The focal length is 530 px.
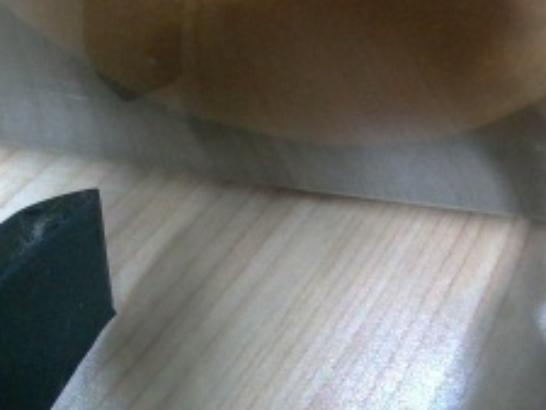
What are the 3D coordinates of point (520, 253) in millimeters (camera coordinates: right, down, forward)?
(52, 10, 108)

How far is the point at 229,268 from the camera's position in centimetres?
10.7

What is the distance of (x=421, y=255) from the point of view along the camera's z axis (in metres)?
0.11

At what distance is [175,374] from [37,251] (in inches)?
1.55

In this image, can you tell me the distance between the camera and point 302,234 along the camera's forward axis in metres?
0.11

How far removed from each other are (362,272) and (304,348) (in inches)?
0.75

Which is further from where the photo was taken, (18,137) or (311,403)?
(18,137)

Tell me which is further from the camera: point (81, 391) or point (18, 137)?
point (18, 137)

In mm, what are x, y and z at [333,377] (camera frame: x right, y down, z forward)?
(12, 32, 99)

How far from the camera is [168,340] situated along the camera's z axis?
101 mm

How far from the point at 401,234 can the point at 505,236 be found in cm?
2.3

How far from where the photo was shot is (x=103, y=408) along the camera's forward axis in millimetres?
97

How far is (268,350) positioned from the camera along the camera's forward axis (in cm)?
10.1

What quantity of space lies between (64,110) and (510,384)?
0.11 m

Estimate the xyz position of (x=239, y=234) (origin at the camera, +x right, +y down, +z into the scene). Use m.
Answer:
(-0.007, 0.006, 0.110)

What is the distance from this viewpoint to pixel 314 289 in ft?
0.34

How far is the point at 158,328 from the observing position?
0.336ft

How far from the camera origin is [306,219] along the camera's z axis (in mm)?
111

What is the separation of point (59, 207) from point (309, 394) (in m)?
0.06
